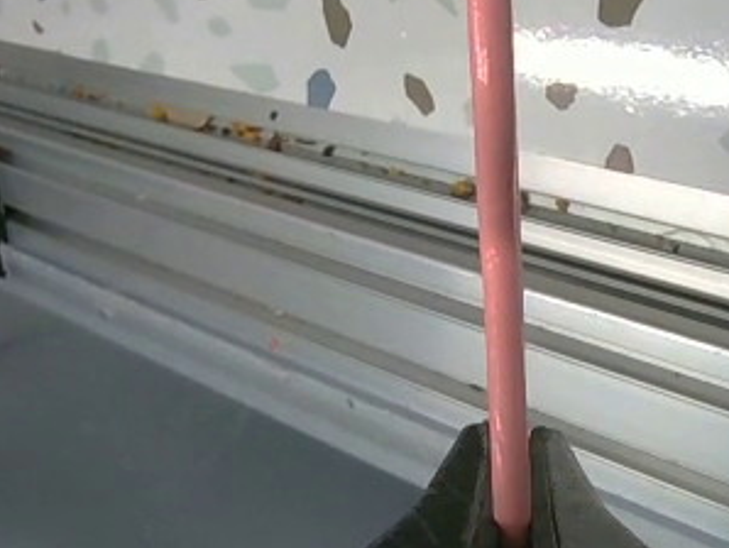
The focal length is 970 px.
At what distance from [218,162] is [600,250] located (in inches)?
6.63

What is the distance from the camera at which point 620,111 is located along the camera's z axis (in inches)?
9.63

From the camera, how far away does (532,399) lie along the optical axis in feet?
0.964

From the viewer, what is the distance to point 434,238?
31.4 centimetres

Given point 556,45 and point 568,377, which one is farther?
point 568,377

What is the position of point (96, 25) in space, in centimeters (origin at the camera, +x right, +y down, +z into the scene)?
(-10.2, -9.6, 40.2)

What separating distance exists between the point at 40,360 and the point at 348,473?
0.229m

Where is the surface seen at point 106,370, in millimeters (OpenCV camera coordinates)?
(-121, 47, 484)

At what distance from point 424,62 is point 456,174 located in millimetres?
36

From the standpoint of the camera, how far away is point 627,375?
0.268 metres

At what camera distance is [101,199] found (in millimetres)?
440

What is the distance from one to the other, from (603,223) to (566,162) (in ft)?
0.067

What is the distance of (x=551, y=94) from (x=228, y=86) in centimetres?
13.8

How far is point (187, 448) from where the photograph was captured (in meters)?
0.452

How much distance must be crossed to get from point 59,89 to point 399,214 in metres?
0.195

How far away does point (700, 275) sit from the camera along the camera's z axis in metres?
0.251

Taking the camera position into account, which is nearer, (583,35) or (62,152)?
(583,35)

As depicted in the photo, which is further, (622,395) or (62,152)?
(62,152)

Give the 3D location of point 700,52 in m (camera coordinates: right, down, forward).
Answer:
(0.080, -0.053, 0.224)

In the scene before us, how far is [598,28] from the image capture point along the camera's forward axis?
242 millimetres

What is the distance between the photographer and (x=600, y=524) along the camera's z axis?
0.316ft

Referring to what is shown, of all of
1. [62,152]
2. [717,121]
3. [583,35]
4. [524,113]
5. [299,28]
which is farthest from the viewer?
[62,152]

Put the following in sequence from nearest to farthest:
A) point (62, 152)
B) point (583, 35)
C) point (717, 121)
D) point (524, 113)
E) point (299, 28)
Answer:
point (717, 121) < point (583, 35) < point (524, 113) < point (299, 28) < point (62, 152)
